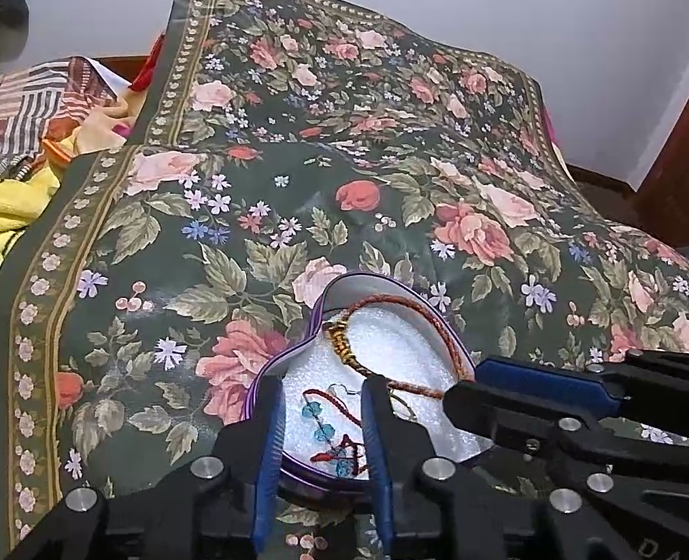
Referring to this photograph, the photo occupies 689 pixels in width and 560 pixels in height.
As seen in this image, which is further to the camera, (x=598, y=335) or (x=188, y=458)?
(x=598, y=335)

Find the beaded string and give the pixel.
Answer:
[324,431]

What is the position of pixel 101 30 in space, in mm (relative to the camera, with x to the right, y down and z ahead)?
(-848, -891, 1099)

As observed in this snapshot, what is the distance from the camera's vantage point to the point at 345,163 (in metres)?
0.282

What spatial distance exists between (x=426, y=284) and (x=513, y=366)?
91mm

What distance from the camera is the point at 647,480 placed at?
72 millimetres

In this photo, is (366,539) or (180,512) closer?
(180,512)

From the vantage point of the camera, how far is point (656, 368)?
0.414 ft

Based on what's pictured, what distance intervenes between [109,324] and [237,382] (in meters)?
0.066

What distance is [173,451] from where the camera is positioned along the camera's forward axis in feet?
0.477

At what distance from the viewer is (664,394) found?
11.4cm

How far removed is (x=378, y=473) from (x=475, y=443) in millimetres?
84

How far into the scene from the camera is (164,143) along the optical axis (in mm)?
395

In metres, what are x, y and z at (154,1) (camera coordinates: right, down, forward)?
(-0.631, -0.951, 1.081)

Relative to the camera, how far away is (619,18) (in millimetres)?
1270

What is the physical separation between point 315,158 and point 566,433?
23.8 centimetres

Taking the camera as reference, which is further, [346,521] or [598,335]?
[598,335]

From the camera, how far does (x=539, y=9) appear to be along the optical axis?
1.266 metres
